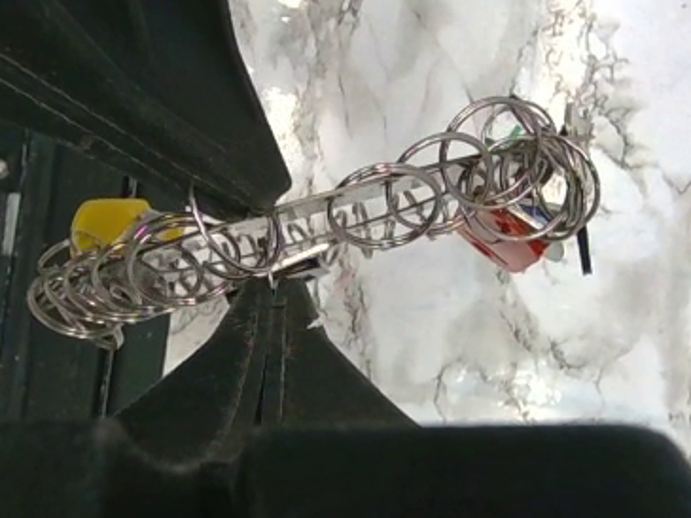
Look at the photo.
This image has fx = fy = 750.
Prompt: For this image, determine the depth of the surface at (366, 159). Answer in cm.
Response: 38.8cm

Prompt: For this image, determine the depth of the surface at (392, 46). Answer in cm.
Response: 38.4cm

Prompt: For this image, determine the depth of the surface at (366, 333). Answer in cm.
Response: 39.1cm

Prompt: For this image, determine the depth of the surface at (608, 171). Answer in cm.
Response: 37.1cm

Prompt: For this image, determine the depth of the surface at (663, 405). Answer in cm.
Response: 37.2cm

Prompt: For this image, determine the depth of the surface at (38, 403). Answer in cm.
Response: 42.0cm

